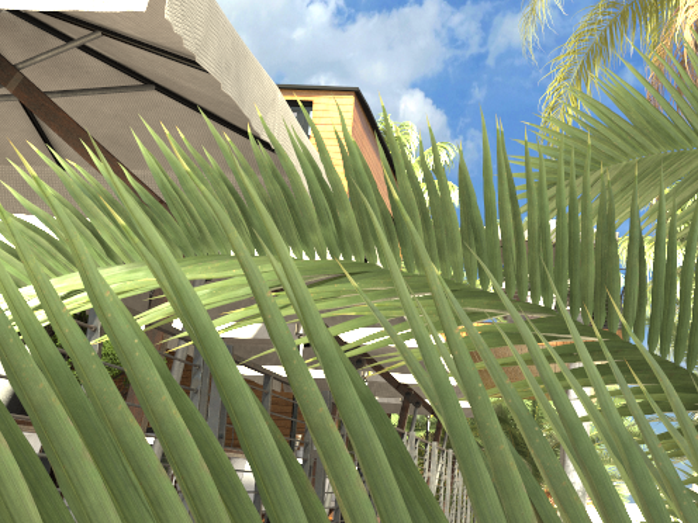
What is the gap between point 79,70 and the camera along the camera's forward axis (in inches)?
190

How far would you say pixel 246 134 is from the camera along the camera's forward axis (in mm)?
5056

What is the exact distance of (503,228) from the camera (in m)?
1.64

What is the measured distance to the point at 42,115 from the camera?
13.9ft

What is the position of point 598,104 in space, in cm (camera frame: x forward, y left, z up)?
(280, -57, 36)

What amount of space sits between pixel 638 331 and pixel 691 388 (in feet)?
0.56

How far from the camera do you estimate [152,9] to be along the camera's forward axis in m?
3.77

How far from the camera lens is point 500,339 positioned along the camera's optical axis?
142 centimetres

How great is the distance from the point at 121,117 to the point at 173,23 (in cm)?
209

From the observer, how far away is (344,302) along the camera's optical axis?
1.49 metres

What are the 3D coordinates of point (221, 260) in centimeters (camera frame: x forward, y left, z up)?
(168, 17, 0)

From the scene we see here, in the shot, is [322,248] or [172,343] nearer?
[322,248]

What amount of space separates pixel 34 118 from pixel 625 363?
410cm

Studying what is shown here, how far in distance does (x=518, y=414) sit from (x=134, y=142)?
4.64 m

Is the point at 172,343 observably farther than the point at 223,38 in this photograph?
Yes

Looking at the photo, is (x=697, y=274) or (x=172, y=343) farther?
(x=172, y=343)

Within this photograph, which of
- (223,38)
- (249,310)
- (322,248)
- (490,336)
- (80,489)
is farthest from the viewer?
(223,38)

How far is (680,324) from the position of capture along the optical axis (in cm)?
152

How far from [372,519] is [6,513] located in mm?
174

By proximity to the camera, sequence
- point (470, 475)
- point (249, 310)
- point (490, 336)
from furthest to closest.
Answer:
1. point (249, 310)
2. point (490, 336)
3. point (470, 475)

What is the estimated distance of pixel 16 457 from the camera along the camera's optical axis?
2.02 feet

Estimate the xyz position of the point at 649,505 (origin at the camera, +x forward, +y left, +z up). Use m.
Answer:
(0.72, -0.18, -0.14)

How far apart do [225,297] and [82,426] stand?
3.06ft
